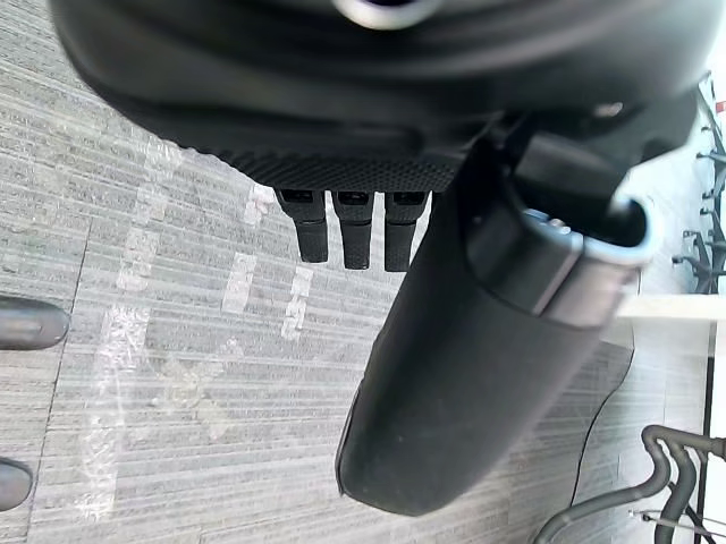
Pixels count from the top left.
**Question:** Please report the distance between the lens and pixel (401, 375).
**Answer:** It's about 2.2 in away.

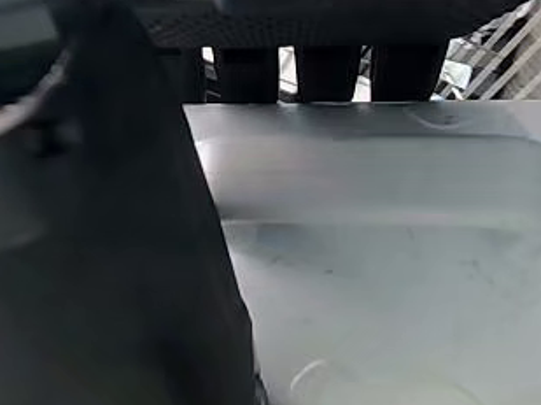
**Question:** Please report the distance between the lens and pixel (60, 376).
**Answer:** It's about 2.0 in away.

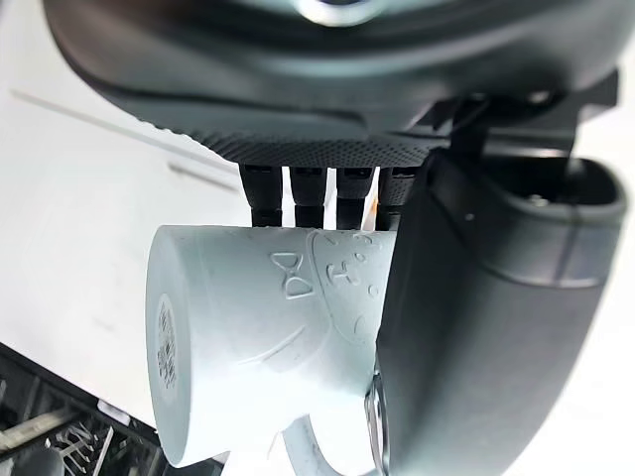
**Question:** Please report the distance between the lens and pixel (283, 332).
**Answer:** It's about 3.0 in away.

